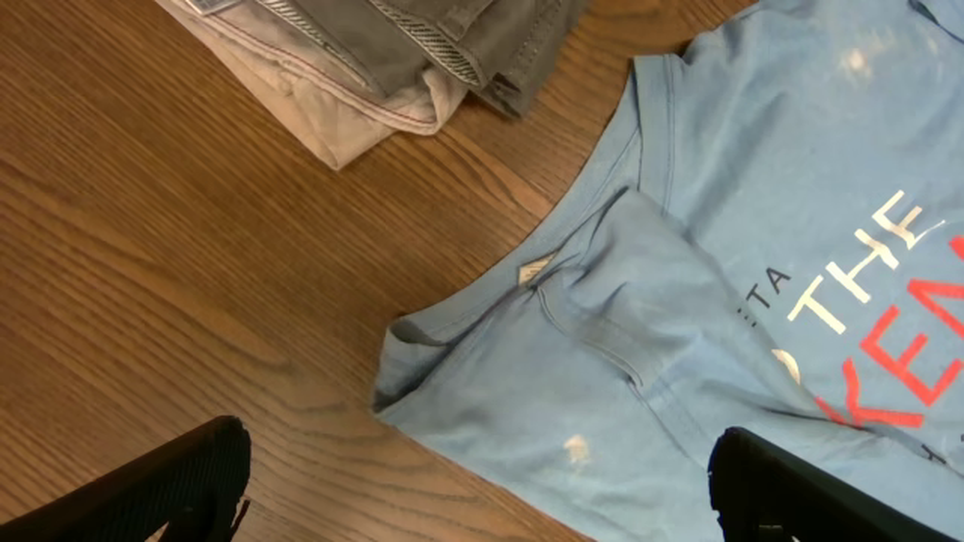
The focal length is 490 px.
For pointing at the beige garment seen at (309, 89), the required shift in the wrist image is up.
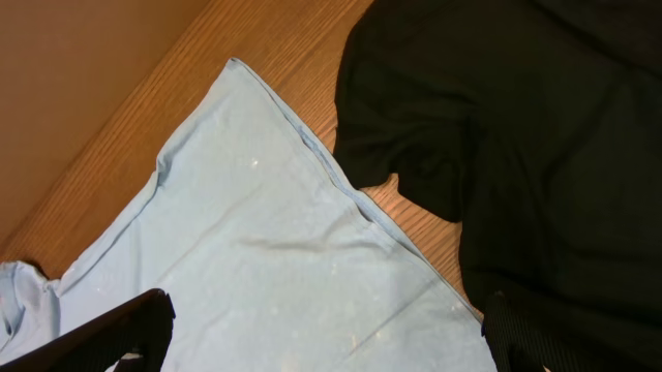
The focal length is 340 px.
For pointing at the black garment seen at (500, 92), the required shift in the wrist image is up.
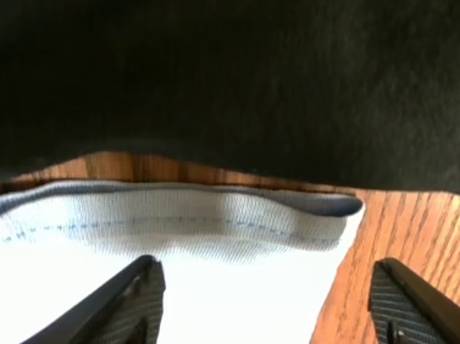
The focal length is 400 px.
For pointing at the black garment seen at (411, 53), the required shift in the wrist image is up.
